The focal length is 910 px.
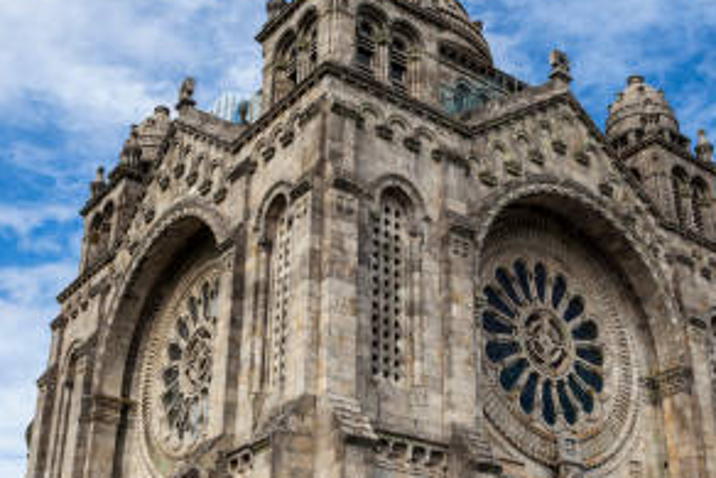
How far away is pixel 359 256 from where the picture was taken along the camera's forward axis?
2113cm

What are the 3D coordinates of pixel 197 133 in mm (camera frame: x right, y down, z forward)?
(-4918, -3223, 29127)

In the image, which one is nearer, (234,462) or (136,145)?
(234,462)

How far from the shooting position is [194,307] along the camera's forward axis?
2901cm

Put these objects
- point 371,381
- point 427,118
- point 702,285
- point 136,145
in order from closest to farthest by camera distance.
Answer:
point 371,381, point 427,118, point 702,285, point 136,145

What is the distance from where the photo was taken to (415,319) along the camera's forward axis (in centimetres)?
2149

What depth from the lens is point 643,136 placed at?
3268cm

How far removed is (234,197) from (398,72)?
5691mm

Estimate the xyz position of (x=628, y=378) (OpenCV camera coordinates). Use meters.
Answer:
(8.26, 4.25, 27.10)

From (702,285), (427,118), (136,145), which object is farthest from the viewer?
(136,145)

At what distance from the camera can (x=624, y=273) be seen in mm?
28317

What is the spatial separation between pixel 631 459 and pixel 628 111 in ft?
46.0

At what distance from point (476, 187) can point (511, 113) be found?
320cm

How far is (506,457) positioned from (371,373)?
4.90 m

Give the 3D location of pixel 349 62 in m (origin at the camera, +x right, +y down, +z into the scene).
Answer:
(-0.18, -4.42, 23.50)

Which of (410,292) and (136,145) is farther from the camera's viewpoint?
(136,145)

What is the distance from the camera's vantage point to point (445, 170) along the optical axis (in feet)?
78.4

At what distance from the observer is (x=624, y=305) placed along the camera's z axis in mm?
28411

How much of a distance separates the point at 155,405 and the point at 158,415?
43 centimetres

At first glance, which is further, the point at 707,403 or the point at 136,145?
the point at 136,145

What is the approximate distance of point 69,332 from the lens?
33278mm

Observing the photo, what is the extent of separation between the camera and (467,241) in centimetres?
2320

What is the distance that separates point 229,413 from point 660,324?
13.9 metres
